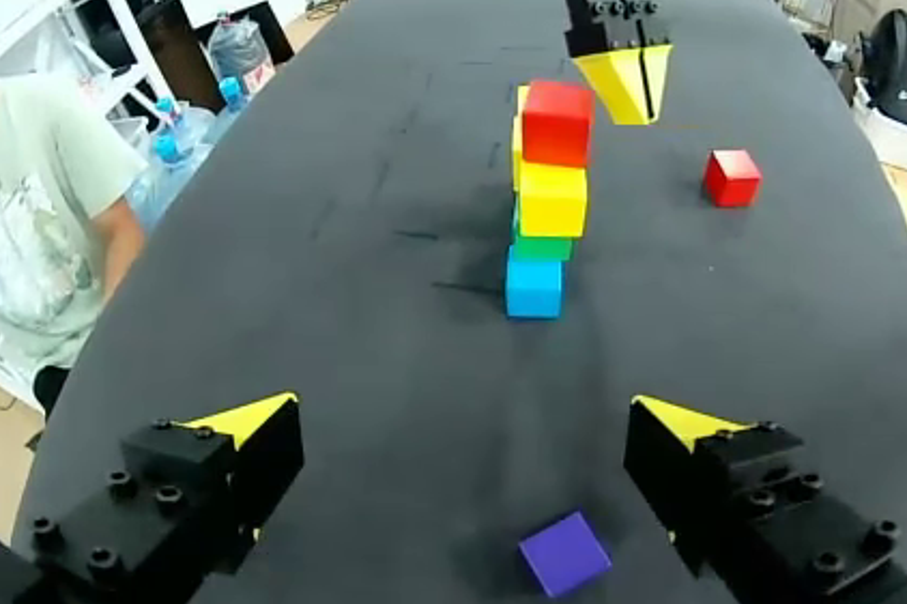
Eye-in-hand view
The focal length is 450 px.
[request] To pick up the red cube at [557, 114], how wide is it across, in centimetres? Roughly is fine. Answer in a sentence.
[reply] The red cube at [557, 114] measures 3 centimeters across.
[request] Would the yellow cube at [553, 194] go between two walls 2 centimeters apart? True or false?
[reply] false
